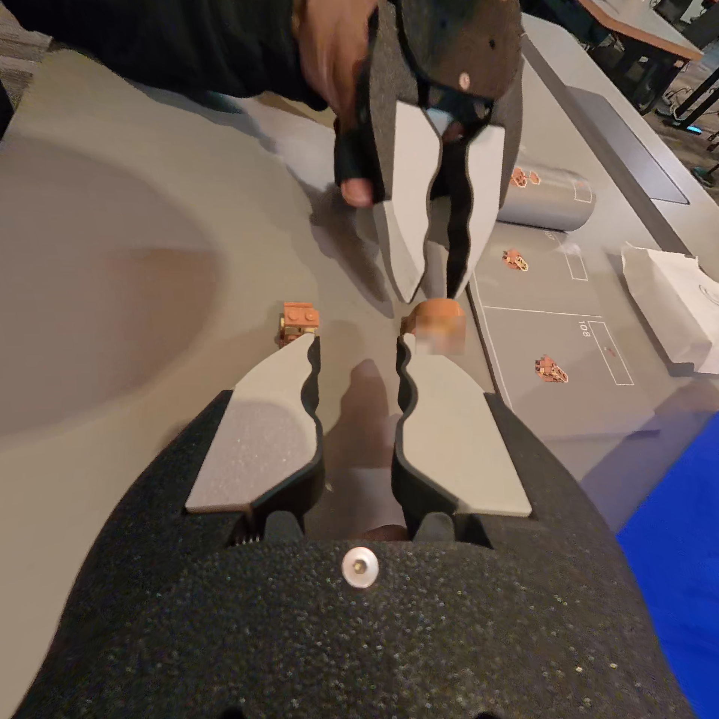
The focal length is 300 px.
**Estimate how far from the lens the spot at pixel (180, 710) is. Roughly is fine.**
4 centimetres

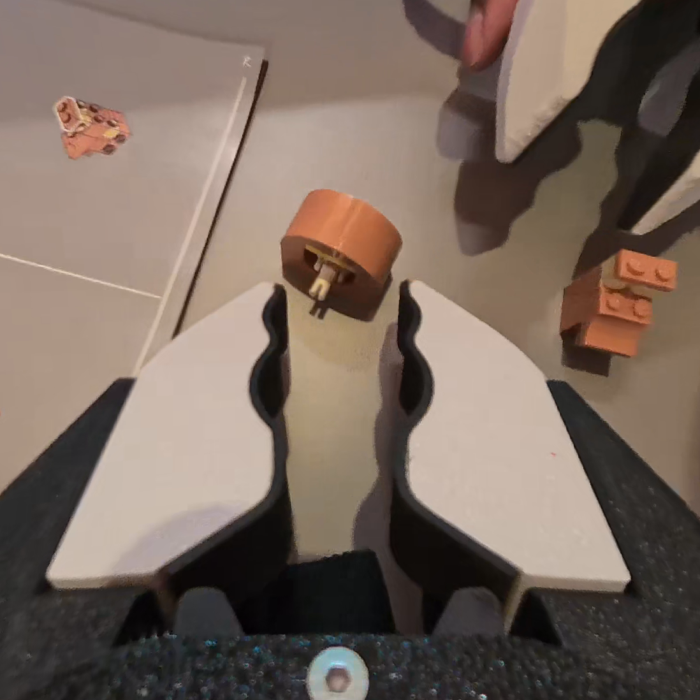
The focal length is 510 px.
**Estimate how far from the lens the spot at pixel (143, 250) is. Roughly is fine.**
16 centimetres

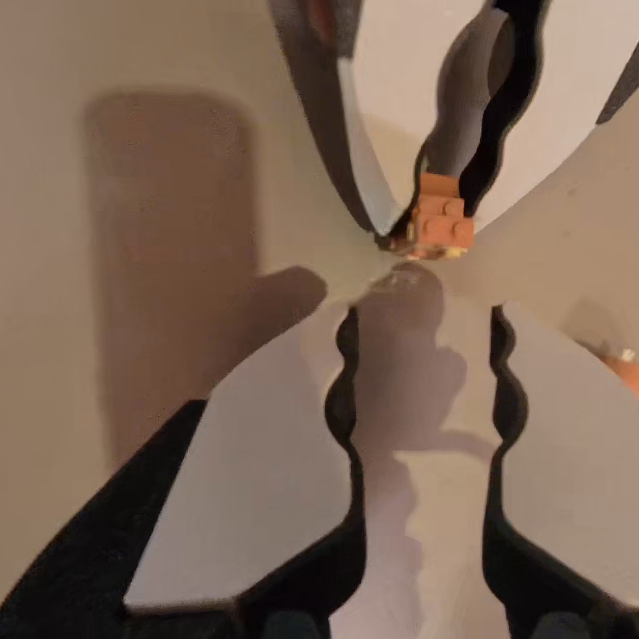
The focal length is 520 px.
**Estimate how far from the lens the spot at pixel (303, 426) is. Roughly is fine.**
9 centimetres

